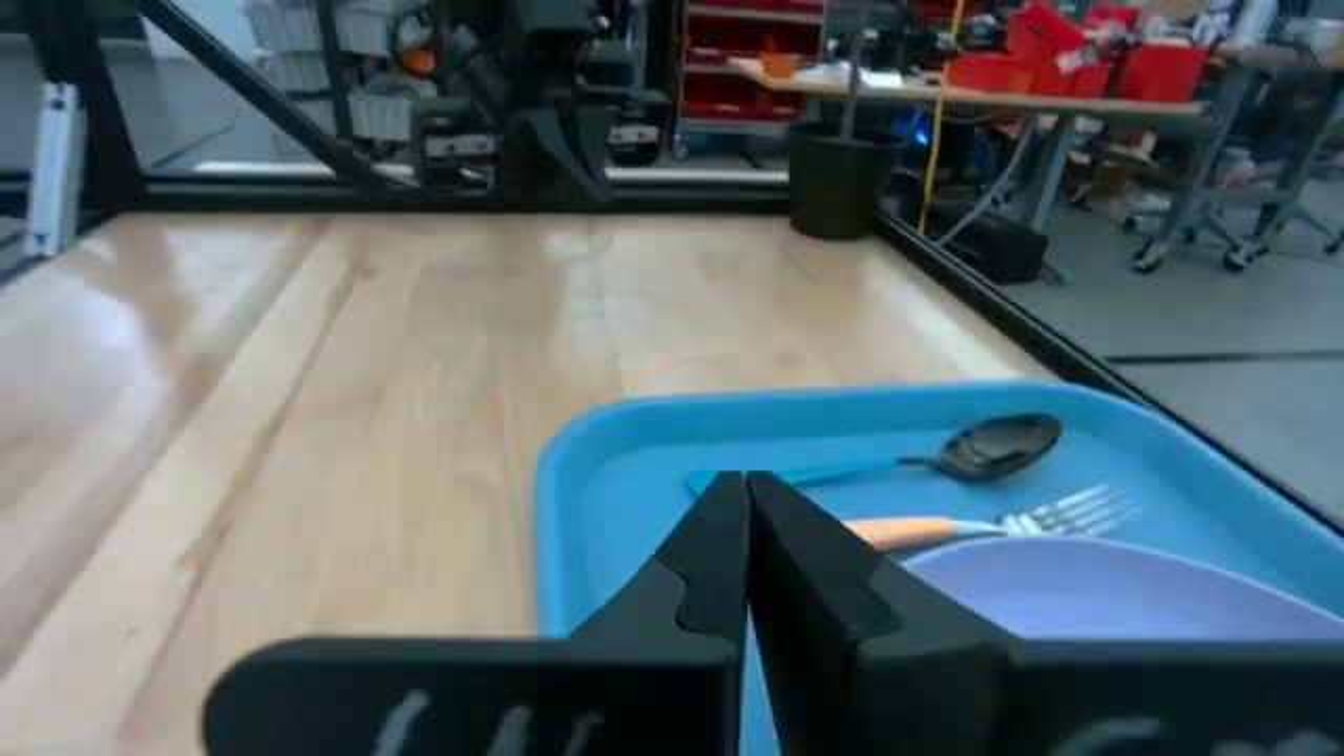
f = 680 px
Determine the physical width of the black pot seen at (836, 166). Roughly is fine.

0.09 meters

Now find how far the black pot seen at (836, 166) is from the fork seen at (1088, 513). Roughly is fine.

0.39 meters

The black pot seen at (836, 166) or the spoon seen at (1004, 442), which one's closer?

the spoon

